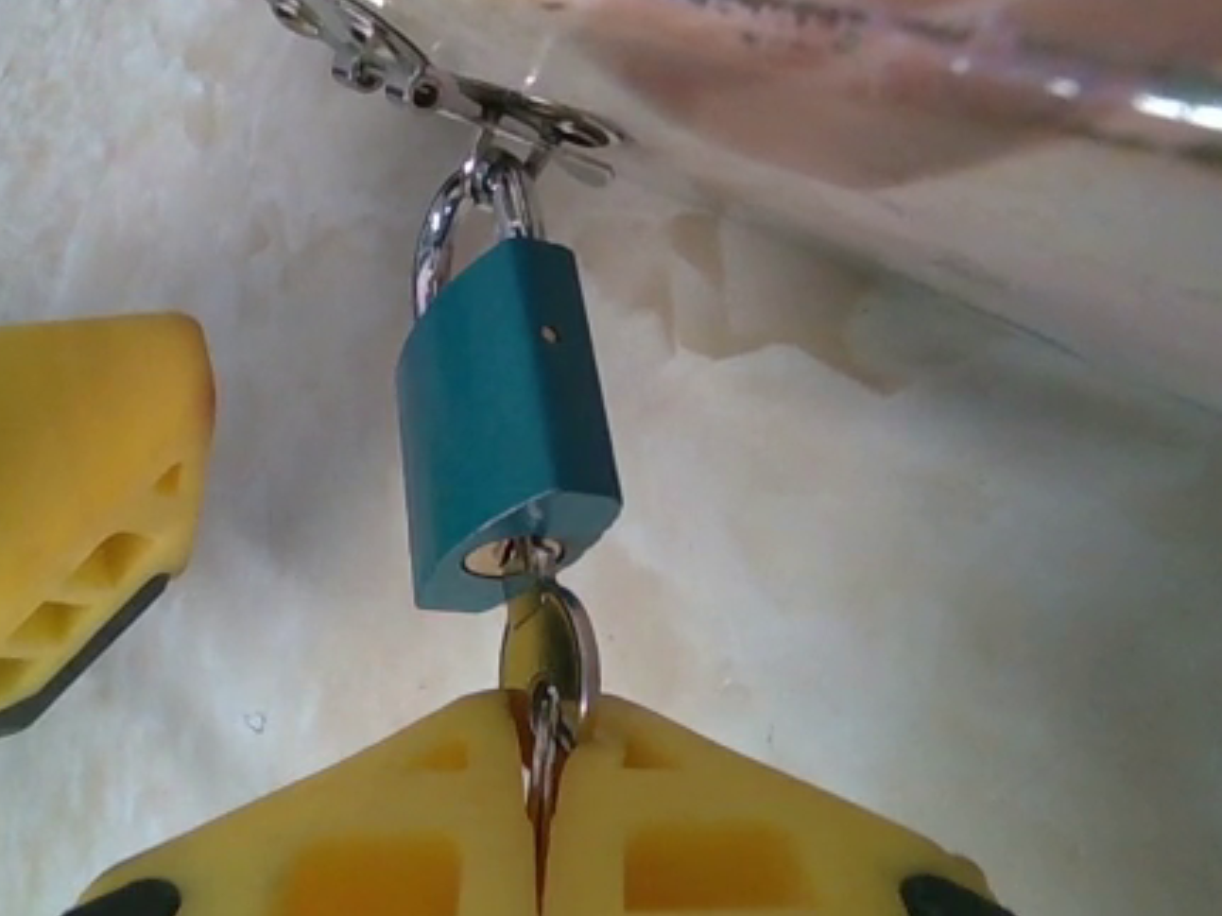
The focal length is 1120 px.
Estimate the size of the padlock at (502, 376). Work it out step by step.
Real size ≈ 4.0 cm
Edges: (484, 154), (521, 592)
Size in the image = √((521 - 484)² + (592 - 154)²) = 440 px
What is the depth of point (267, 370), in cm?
24.0
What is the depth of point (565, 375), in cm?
8.9
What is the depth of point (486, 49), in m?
0.08
